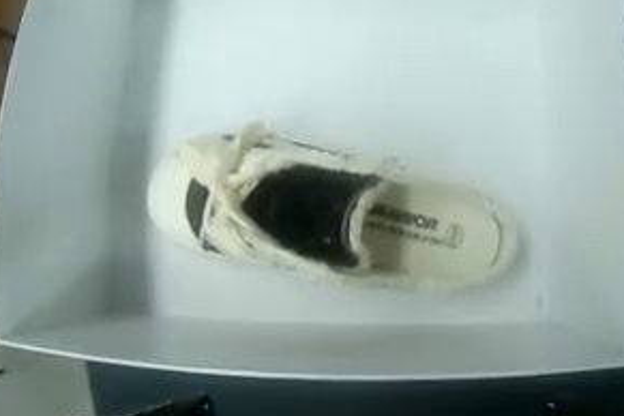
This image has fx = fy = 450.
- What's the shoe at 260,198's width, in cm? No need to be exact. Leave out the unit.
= 7
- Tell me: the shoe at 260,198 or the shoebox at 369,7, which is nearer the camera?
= shoe
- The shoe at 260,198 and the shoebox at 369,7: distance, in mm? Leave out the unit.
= 194
